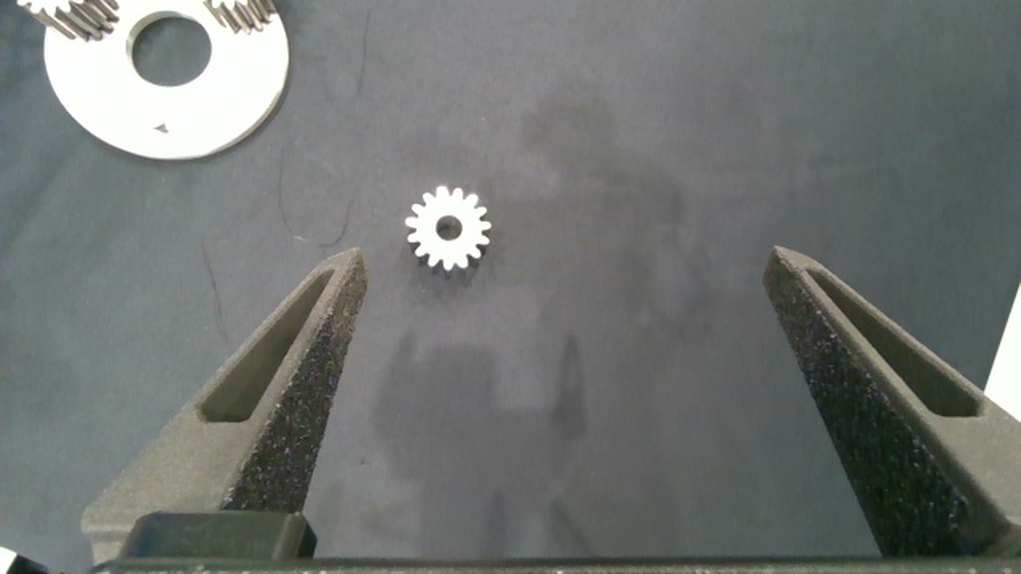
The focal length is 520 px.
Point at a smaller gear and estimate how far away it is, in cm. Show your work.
Location: (449, 225)
Opposite edges: (432, 195), (467, 265)
Size in the image = √((467 - 432)² + (265 - 195)²) = 78 px
True size ≈ 4.7 cm
Distance = focal length × true size / size in the image = 520 × 4.7 / 78 = 31.3 cm
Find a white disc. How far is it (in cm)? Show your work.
Location: (165, 121)
Opposite edges: (50, 79), (284, 79)
Size in the image = 284 - 50 = 234 px
True size ≈ 13.4 cm
Distance = focal length × true size / size in the image = 520 × 13.4 / 234 = 29.8 cm
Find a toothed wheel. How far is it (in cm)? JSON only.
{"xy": [86, 24], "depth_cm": 30.6}
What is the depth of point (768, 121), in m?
0.369
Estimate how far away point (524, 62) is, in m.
0.351
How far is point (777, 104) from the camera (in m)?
0.371
